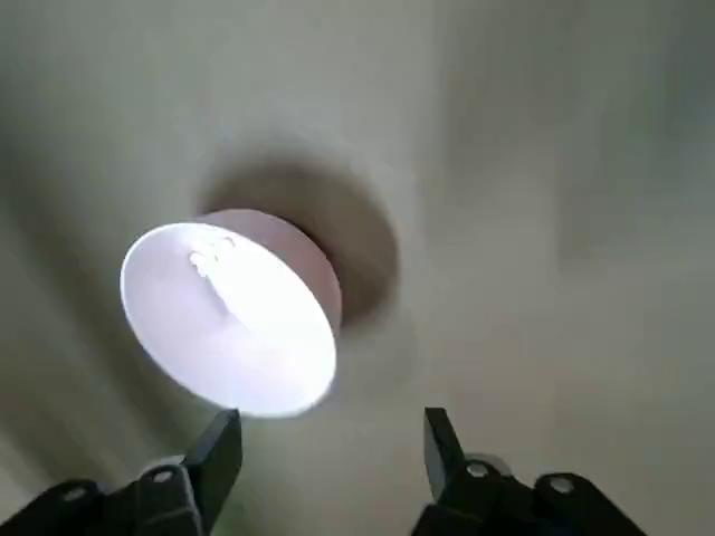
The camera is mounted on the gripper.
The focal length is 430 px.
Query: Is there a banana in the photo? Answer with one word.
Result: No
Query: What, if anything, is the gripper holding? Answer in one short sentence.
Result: The gripper is not holding anything.
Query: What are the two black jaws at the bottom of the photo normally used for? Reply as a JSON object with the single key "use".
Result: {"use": "gripping objects"}
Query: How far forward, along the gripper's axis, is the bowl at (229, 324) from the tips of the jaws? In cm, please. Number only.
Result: 10.5
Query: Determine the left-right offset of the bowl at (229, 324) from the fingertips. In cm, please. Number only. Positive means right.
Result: -6.9
